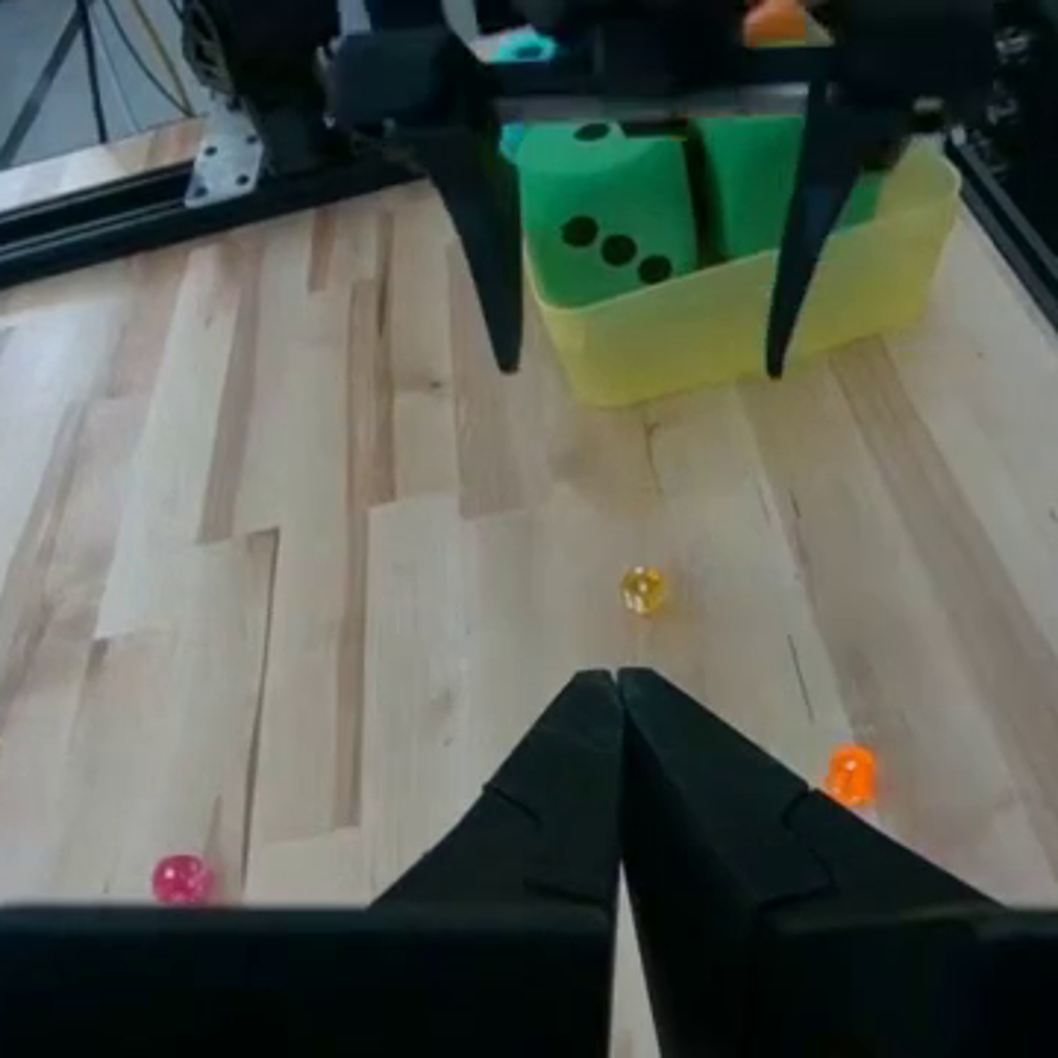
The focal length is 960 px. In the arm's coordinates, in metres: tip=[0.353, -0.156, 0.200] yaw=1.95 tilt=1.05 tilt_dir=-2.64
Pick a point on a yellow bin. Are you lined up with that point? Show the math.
Yellow bin: at (662, 339)
Spot straight below the gripper: below the picture
Offset right in the picture ~ 0.011 m
Offset up in the picture ~ 0.278 m
Picture right, in the arm's axes = (cos(yaw), sin(yaw)) = (cos(1.95), sin(1.95)) = (-0.370, 0.929)
Picture up, in the arm's axes = (-sin(yaw), cos(yaw)) = (-0.929, -0.370)
Move = offset right * picture right + offset up * picture up = 0.011 * (-0.370, 0.929) + 0.278 * (-0.929, -0.370) = (-0.262, -0.093) m
New position = tip + move = (0.353, -0.156) + (-0.262, -0.093) = (0.091, -0.249) m
Length of the move = sqrt((-0.262)**2 + (-0.093)**2) = 0.278 m
Lined up (within 0.02 m)? 0.278 >= 0.02, so no
